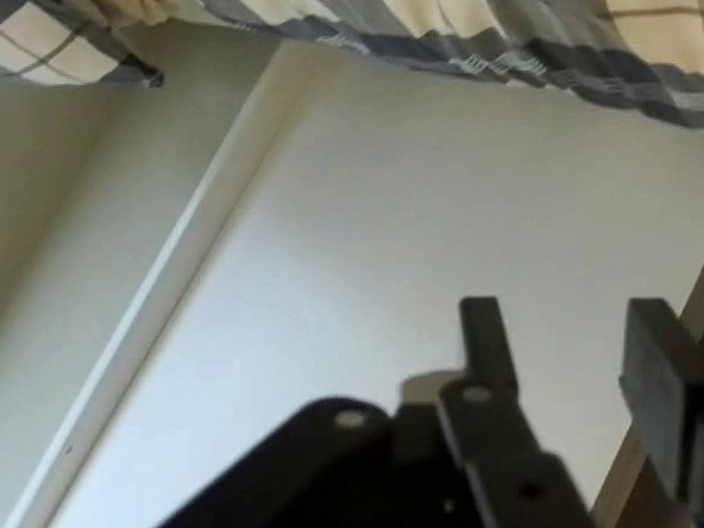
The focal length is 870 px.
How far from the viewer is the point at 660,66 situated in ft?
2.371

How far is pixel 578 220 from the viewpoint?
1092mm

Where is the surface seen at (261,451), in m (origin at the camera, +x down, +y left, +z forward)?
(0.024, 0.012, 0.114)

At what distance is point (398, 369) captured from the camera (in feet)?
3.821

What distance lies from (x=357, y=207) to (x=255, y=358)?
0.877 feet

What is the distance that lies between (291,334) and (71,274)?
489 millimetres

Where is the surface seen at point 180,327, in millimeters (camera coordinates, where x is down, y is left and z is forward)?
(99, 268, 1394)

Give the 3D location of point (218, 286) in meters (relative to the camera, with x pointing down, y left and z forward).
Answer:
(0.034, 0.206, 1.374)

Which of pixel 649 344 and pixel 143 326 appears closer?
pixel 649 344

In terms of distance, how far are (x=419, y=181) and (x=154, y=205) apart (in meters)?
0.493

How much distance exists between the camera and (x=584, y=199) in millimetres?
1097

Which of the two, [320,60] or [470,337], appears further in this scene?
[320,60]

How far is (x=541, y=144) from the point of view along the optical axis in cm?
114.6

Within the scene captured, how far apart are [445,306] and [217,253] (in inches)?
16.44

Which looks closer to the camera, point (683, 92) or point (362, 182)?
point (683, 92)

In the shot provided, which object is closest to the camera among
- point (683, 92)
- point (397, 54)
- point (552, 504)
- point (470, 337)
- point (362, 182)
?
point (552, 504)

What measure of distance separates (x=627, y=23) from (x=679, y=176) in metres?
0.400

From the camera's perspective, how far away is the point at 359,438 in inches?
4.55

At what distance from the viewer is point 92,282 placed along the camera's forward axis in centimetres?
151.3

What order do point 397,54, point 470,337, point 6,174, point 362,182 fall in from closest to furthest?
point 470,337, point 397,54, point 362,182, point 6,174

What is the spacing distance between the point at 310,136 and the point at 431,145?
213 mm

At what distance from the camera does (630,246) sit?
1049 mm

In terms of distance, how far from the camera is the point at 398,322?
118.5cm
